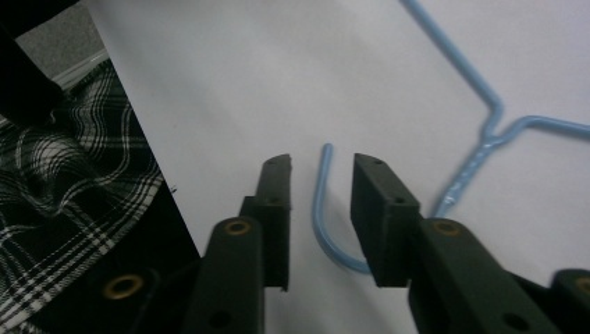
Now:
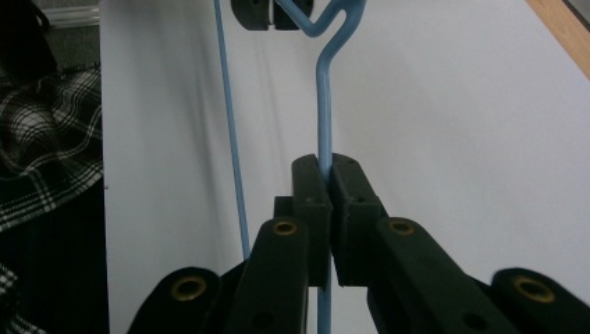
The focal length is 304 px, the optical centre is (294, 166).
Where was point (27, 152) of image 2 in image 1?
[56, 186]
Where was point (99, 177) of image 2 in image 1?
[156, 189]
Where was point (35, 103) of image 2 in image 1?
[52, 133]
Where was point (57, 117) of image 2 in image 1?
[86, 144]
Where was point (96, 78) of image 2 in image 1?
[109, 82]
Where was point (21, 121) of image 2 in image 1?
[41, 156]
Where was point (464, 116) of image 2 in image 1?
out of view
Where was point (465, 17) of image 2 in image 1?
out of view
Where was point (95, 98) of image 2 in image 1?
[116, 103]
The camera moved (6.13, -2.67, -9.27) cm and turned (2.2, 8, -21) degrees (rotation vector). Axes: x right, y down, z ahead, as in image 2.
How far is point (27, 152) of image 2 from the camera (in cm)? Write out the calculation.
Same point in image 1: (56, 186)
Lens distortion: small
Without the rotation = (56, 186) rotated by (-2.2, -8, 21) degrees = (-12, 94)
Disparity in y = 94 - 152 = -58 px
Pixels from centre = 94 - 166 = -72 px
Depth = (focal length · move down - pixels from centre · move ahead) / disparity = (304 · (-2.67) - (-72) · (-9.27)) / (-58) = (-811.68 - 667.44) / (-58) = -1479.12 / (-58) = 25.5 cm
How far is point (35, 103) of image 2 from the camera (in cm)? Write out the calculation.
Same point in image 1: (52, 133)
Lens distortion: small
Without the rotation = (52, 133) rotated by (-2.2, -8, 21) degrees = (8, 38)
Disparity in y = 38 - 103 = -65 px
Pixels from centre = 38 - 166 = -128 px
Depth = (focal length · move down - pixels from centre · move ahead) / disparity = (304 · (-2.67) - (-128) · (-9.27)) / (-65) = (-811.68 - 1186.56) / (-65) = -1998.24 / (-65) = 30.7 cm
